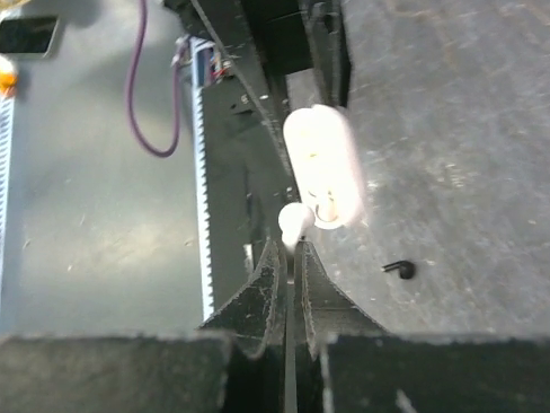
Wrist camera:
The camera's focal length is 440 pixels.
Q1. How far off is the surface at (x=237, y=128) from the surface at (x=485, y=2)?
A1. 303 millimeters

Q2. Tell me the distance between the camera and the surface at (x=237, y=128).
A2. 533 millimeters

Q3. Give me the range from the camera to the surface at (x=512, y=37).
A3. 419 millimeters

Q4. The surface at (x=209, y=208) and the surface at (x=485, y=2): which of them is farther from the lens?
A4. The surface at (x=209, y=208)

